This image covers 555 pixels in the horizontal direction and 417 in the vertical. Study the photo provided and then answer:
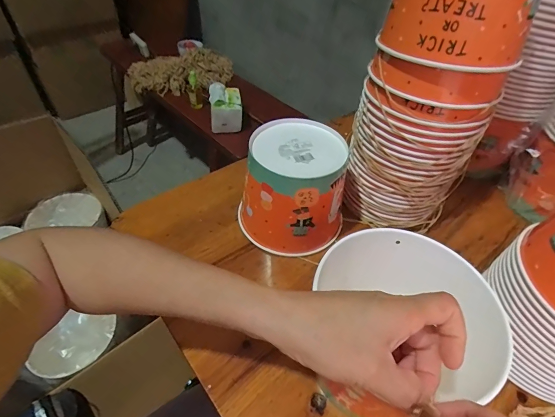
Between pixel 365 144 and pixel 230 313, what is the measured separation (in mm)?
334

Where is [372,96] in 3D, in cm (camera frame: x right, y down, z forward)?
(12.7, -14.8, 42.8)

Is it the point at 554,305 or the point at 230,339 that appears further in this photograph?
the point at 230,339

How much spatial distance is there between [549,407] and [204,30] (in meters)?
1.855

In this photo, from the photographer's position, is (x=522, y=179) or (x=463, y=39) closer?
(x=463, y=39)

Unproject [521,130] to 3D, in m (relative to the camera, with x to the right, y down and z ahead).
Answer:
(0.394, -0.126, 0.520)

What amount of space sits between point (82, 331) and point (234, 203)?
1.381 ft

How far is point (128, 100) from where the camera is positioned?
1.526 meters

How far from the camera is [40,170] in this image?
0.754 metres

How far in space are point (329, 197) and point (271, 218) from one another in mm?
83

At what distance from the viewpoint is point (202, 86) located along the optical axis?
46.09 inches

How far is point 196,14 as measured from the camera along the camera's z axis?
1.614 metres

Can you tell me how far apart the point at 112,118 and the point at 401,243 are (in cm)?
153.3

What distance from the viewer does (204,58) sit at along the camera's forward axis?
4.072ft

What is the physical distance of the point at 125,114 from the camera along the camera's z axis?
4.977ft

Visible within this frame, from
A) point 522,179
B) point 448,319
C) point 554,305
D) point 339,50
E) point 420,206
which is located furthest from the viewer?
point 339,50

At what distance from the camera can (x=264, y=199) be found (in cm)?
42.1

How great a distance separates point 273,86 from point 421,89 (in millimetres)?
1088

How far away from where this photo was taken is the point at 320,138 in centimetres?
44.7

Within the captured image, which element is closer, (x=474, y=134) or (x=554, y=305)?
(x=554, y=305)

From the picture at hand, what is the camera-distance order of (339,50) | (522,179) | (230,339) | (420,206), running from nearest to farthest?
(230,339) → (420,206) → (522,179) → (339,50)

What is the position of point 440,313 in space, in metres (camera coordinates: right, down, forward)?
(0.107, 0.069, 0.211)

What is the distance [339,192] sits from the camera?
1.426 feet
